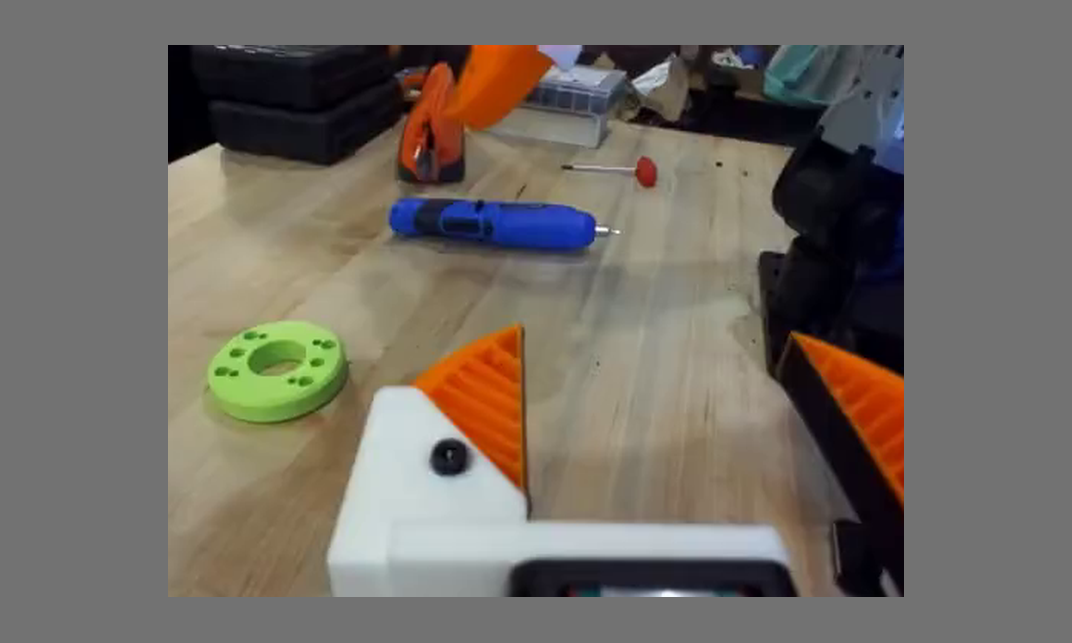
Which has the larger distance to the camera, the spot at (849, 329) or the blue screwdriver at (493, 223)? The blue screwdriver at (493, 223)
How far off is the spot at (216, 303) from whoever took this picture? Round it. 46 centimeters
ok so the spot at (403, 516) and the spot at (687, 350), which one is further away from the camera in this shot The spot at (687, 350)
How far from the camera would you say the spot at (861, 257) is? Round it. 41 centimeters
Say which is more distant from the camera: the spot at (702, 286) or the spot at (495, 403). The spot at (702, 286)
